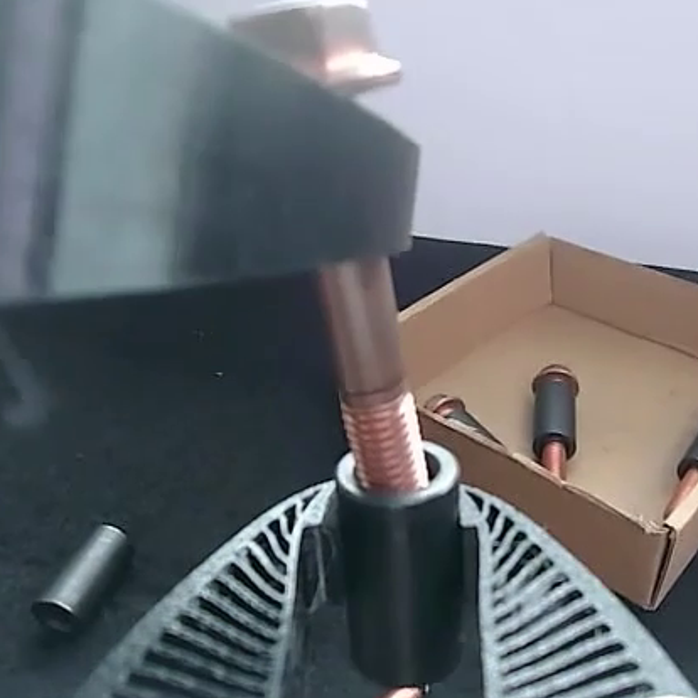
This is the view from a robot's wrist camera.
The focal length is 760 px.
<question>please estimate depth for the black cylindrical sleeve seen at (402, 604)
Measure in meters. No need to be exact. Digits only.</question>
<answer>0.12</answer>
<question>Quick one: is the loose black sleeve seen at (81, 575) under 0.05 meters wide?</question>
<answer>Yep.</answer>
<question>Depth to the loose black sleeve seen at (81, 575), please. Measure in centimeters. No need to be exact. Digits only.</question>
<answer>29</answer>
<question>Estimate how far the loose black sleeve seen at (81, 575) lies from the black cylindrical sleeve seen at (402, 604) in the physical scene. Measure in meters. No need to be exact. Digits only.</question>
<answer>0.22</answer>
